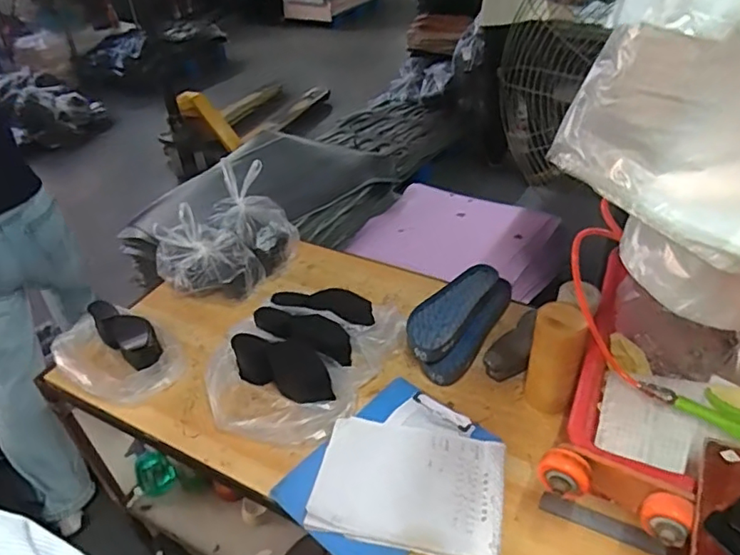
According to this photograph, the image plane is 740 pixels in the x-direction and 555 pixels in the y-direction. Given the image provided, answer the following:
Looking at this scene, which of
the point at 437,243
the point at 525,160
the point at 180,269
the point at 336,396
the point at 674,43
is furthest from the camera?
the point at 525,160

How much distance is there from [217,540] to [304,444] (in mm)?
585

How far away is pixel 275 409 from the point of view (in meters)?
1.03

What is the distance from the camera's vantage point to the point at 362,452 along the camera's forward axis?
930 millimetres

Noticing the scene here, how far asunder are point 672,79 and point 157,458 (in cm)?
142.0

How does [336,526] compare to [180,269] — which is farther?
[180,269]

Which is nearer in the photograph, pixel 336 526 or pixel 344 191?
pixel 336 526

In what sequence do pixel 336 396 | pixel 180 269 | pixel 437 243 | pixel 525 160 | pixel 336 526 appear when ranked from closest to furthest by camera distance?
1. pixel 336 526
2. pixel 336 396
3. pixel 180 269
4. pixel 437 243
5. pixel 525 160

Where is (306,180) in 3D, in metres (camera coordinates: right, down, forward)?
(-0.262, -0.404, 2.358)

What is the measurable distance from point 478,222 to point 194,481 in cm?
129.7

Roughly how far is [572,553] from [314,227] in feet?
4.64

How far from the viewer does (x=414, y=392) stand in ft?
3.44

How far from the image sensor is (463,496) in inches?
34.36

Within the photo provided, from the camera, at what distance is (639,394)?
881 millimetres

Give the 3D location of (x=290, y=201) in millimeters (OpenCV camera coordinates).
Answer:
(-312, -298, 2234)

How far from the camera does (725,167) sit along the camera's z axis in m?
0.46

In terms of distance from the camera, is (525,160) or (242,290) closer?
(242,290)

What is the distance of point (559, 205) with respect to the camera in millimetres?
2526

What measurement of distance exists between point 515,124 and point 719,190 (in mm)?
2474

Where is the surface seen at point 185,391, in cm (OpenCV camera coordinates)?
(-35.0, 21.7, 108.0)

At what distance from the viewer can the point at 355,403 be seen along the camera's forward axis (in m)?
1.02

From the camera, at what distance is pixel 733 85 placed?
440mm

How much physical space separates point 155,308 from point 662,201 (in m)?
1.09
